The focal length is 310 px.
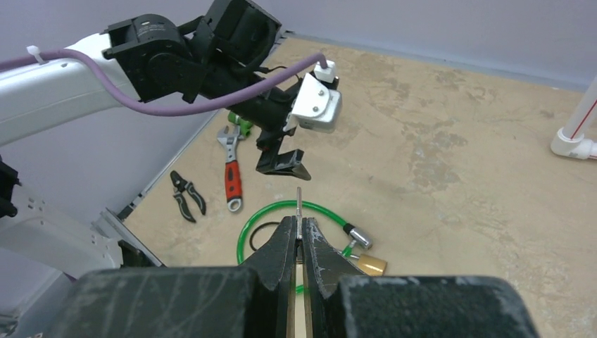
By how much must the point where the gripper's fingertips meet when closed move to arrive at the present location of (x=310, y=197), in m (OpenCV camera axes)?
(0.014, 0.023, 0.472)

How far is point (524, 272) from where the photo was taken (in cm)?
44.5

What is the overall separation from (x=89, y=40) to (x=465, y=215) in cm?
56.5

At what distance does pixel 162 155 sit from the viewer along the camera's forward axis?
0.836 metres

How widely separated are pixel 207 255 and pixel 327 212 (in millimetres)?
262

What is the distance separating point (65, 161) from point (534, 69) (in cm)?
101.2

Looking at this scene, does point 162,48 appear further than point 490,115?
No

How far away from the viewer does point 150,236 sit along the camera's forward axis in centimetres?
69.1

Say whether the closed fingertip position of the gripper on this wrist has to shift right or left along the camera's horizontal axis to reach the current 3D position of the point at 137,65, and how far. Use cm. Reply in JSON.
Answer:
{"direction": "left", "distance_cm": 15.5}

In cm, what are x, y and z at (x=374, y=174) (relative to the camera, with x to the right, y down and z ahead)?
(13.9, 0.3, 60.2)

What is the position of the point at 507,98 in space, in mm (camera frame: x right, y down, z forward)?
(405, -148, 604)

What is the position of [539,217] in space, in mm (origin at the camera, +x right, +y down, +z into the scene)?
(371, 70, 476)

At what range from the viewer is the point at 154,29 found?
0.293m

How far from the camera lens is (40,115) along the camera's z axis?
0.924 feet

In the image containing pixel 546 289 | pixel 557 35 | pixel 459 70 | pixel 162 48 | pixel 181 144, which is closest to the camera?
pixel 162 48

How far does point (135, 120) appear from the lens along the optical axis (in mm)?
746

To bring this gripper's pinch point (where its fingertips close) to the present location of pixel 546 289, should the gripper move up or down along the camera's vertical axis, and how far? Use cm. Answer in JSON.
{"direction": "down", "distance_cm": 13.8}

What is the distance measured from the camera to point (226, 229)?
640 mm

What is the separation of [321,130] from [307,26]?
0.697 meters

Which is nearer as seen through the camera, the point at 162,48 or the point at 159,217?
the point at 162,48

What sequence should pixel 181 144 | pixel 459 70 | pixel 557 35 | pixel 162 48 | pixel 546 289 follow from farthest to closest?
pixel 181 144, pixel 459 70, pixel 557 35, pixel 546 289, pixel 162 48

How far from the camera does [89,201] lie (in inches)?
28.71

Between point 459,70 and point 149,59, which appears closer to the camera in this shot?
point 149,59

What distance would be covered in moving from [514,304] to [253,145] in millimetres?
731

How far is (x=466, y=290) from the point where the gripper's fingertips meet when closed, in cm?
11.8

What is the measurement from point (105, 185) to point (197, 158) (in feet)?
0.755

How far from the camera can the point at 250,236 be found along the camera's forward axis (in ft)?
2.010
